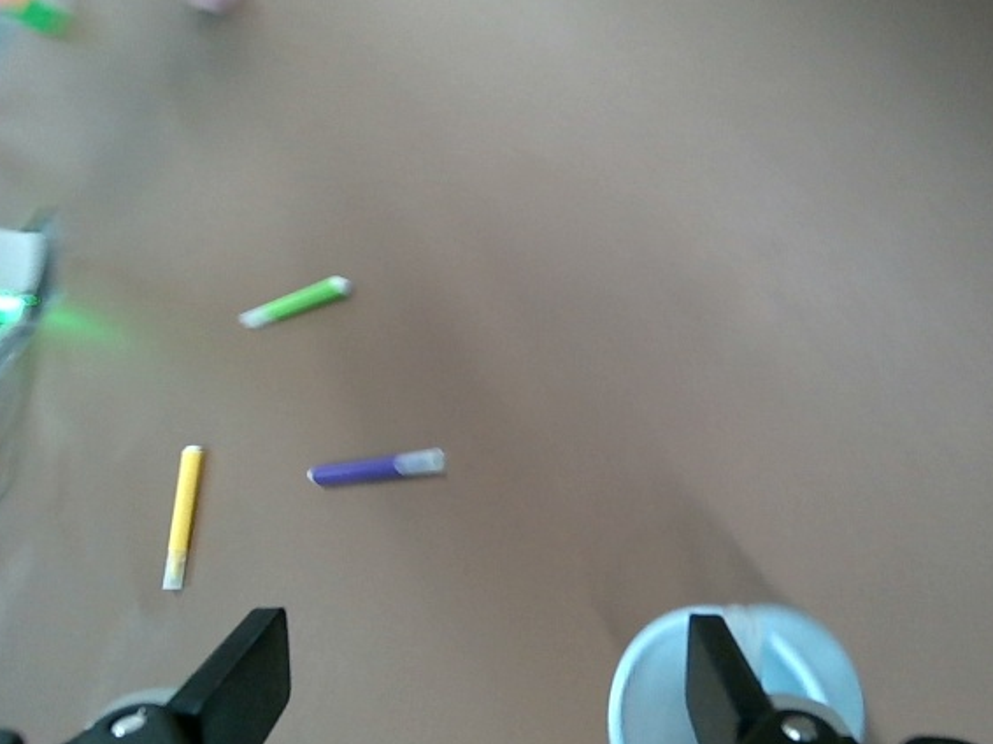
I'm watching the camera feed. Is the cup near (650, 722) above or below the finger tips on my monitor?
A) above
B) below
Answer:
B
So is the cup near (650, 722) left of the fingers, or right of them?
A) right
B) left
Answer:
A
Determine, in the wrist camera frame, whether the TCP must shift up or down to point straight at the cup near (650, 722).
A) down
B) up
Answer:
A
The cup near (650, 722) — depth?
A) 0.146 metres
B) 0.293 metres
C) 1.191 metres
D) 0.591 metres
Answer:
B
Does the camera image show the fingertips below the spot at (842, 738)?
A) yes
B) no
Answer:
B
